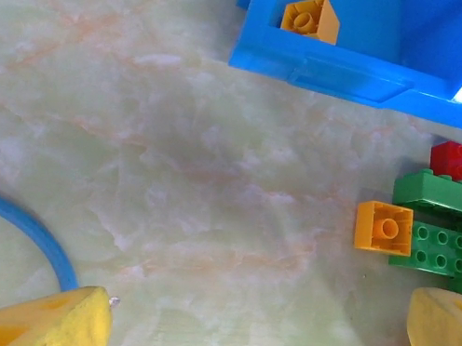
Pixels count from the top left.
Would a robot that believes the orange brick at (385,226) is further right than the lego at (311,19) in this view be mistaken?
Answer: No.
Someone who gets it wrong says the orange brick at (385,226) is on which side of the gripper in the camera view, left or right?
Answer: Left.
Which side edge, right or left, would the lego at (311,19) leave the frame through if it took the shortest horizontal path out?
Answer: Right.
